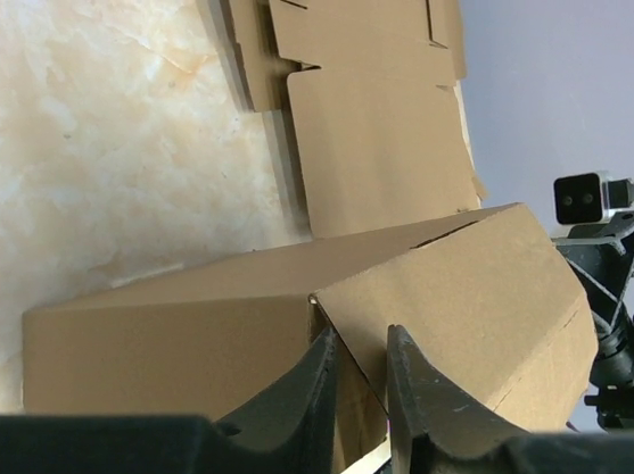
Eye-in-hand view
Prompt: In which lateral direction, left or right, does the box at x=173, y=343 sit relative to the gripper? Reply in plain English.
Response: To bring the tool in line with the box at x=173, y=343, nudge it left.

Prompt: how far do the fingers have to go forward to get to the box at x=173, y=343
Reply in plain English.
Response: The forward offset of the box at x=173, y=343 from the gripper's fingertips along the tool axis is 2.3 centimeters.

